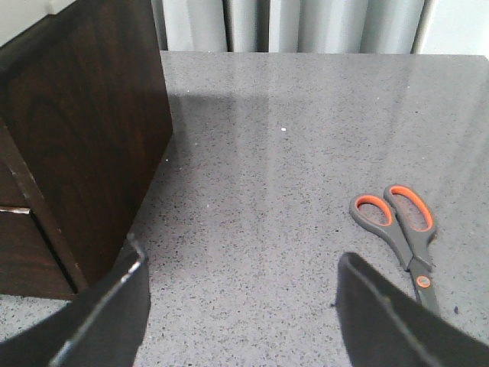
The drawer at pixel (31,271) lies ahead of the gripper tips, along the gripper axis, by 14.8 centimetres.
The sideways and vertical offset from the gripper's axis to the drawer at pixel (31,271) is 16.3 centimetres to the left and 9.9 centimetres down.
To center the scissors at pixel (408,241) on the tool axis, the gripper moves 15.3 centimetres to the right and 11.0 centimetres down.
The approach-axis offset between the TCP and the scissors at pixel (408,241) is 20.7 centimetres.
